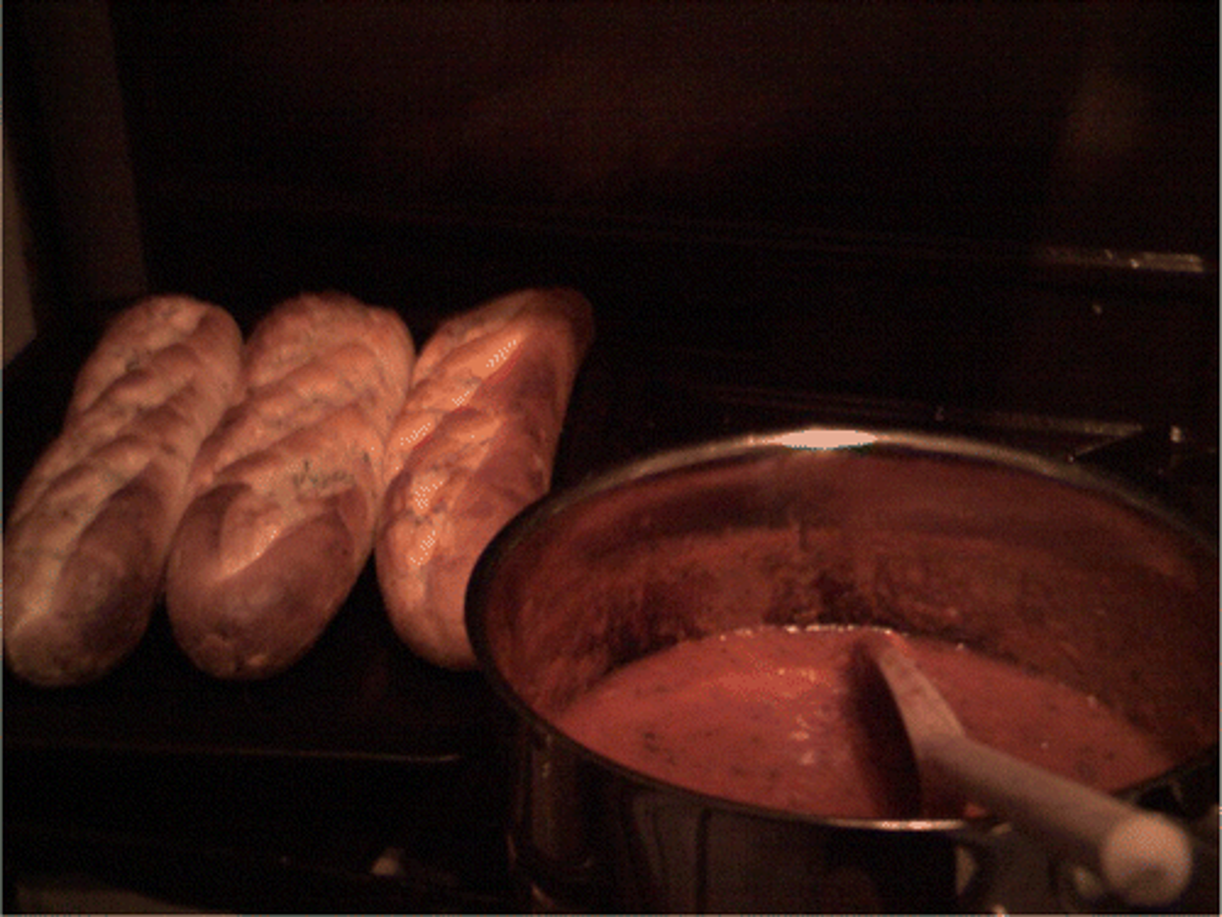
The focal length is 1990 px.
> How much farther off is the baguette located at x=289, y=485 than the wooden spoon located at x=1037, y=793?
31.4 centimetres
> If I'm looking through this camera, how far away is the surface at x=204, y=250?
100.4 centimetres
> In terms of distance from the camera, does the surface at x=739, y=747 exceed the surface at x=218, y=157?
no
